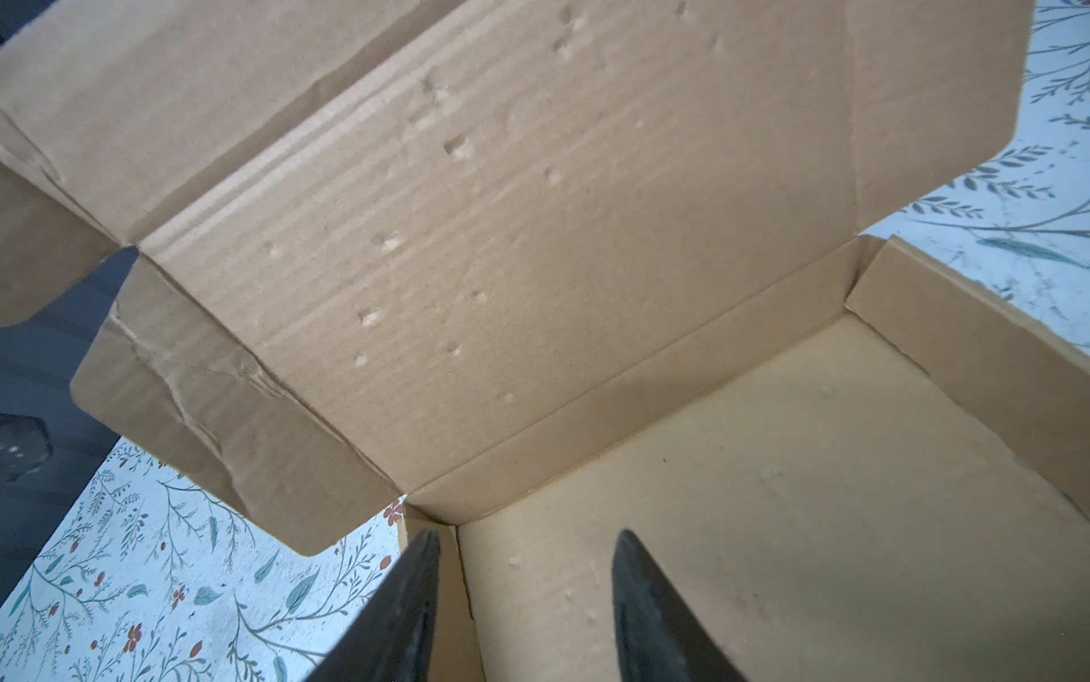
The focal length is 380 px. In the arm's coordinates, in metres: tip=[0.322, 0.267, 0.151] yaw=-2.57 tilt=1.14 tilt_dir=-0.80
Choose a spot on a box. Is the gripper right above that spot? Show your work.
Box: pixel (505, 261)
Spot straight below the gripper: (623, 592)
Error right in the image ≈ -0.002 m
Error up in the image ≈ 0.087 m
Image right, in the arm's axes = (cos(yaw), sin(yaw)) = (cos(-2.57), sin(-2.57)) = (-0.841, -0.541)
Image up, in the arm's axes = (-sin(yaw), cos(yaw)) = (0.541, -0.841)
Move = error right · image right + error up · image up = -0.002 · (-0.841, -0.541) + 0.087 · (0.541, -0.841) = (0.049, -0.072) m
New position = tip + move = (0.322, 0.267) + (0.049, -0.072) = (0.371, 0.195) m
Distance to move = √(0.049² + (-0.072)²) = 0.087 m
Lined up (within 0.02 m)? 0.087 ≥ 0.02, so no
